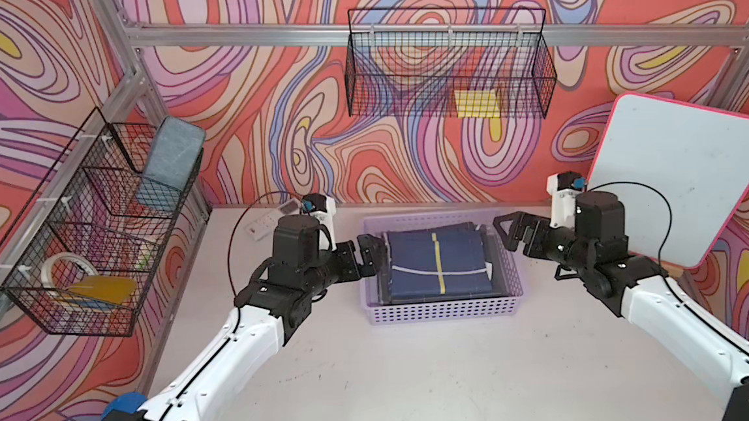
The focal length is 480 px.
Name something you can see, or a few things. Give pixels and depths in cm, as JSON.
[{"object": "grey blue sponge block", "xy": [177, 147], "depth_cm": 82.2}]
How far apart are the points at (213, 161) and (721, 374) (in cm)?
109.3
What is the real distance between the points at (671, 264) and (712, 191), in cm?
20.1
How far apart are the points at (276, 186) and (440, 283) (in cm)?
51.1
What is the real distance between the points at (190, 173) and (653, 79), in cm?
94.4
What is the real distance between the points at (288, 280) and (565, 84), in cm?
73.6
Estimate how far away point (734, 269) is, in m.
0.982
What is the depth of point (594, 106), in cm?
106.3
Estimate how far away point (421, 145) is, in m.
1.136
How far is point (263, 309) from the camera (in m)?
0.581
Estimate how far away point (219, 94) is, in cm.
102.3
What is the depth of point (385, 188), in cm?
122.7
